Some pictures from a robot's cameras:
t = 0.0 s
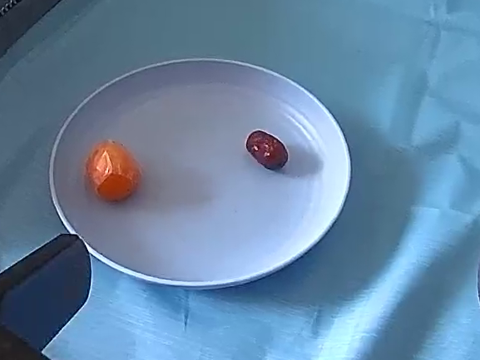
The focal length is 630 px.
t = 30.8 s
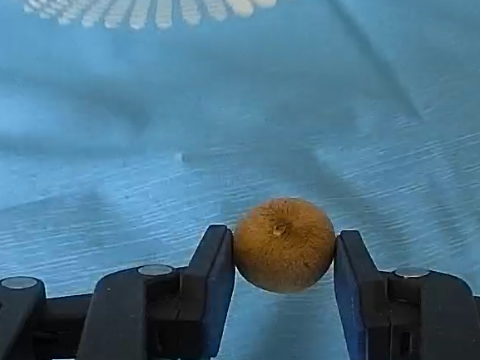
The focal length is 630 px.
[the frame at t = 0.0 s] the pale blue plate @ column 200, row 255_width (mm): 198
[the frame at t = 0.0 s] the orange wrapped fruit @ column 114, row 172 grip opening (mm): 39
